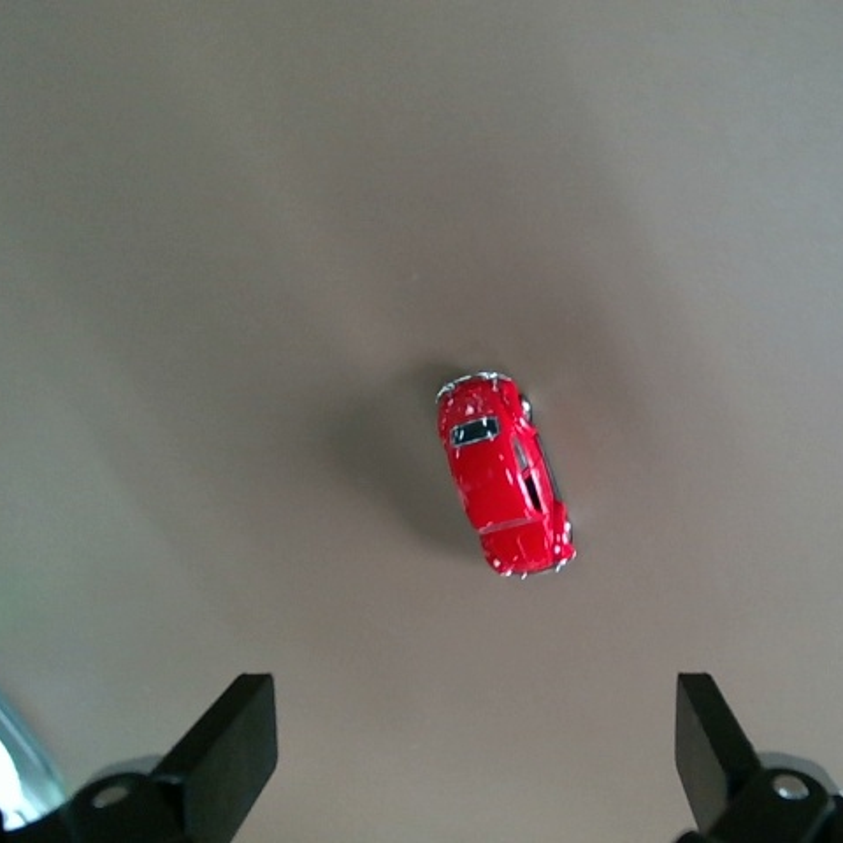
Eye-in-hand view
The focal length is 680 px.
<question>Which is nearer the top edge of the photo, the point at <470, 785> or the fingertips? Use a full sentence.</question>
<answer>The fingertips are nearer the top of the photo than the point at <470, 785>.</answer>
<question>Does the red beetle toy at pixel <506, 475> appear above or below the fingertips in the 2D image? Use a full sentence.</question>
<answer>In the 2D image, the red beetle toy at pixel <506, 475> is above the fingertips.</answer>
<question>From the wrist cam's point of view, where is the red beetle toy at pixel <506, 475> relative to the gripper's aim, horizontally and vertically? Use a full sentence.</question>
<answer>The in-plane displacement between the gripper axis and the red beetle toy at pixel <506, 475> amounts to 0.4 cm right and 2.7 cm up.</answer>
